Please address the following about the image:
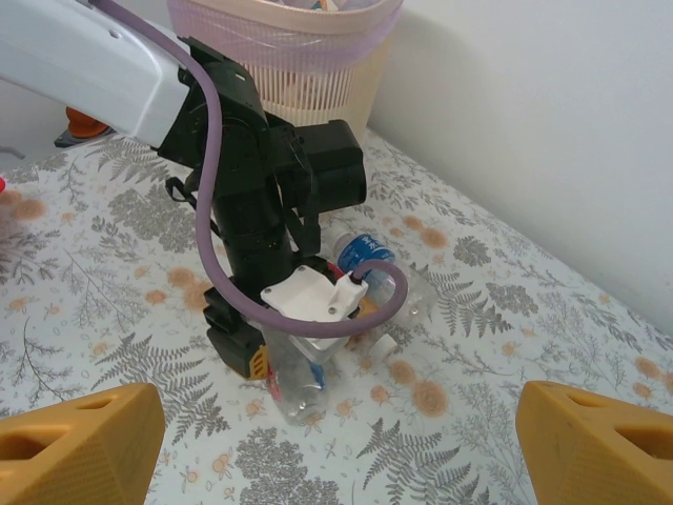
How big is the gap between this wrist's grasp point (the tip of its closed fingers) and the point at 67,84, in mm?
226

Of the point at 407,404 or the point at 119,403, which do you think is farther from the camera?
the point at 407,404

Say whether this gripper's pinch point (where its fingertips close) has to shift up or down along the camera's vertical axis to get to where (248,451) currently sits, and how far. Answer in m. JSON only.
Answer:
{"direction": "down", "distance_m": 0.160}

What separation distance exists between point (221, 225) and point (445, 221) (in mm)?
432

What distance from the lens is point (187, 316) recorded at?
1.595ft

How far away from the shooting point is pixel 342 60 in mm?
414

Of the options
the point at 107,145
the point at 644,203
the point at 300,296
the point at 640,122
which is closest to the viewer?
the point at 300,296

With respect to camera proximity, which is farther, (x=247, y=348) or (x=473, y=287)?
(x=473, y=287)

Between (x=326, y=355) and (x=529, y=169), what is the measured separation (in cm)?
50.0

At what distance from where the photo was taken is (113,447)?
0.07m

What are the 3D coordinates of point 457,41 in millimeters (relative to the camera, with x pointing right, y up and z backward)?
(191, 333, -653)

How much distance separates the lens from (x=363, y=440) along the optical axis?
16.58 inches

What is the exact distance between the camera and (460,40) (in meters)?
0.65

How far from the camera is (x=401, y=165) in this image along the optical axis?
0.74 meters

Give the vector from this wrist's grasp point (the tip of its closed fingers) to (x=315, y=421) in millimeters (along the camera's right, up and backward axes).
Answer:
(-23, -141, -334)

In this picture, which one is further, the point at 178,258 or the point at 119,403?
the point at 178,258

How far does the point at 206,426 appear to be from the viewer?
0.41 m

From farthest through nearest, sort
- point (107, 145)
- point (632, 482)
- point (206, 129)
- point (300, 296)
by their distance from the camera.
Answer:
point (107, 145) > point (300, 296) > point (206, 129) > point (632, 482)

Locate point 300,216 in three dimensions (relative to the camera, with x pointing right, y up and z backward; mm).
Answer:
(-30, 28, -331)

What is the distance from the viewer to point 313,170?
314mm

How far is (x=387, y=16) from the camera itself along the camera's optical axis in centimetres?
42.0

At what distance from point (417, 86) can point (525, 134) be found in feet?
0.70

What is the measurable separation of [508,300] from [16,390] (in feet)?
1.90

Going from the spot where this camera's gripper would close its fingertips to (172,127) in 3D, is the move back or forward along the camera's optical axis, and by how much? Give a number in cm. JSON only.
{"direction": "forward", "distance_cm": 15.6}

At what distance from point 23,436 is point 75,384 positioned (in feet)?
1.38

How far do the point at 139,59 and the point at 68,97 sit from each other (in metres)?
0.04

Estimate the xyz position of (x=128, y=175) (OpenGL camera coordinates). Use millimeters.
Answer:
(-320, 117, -631)
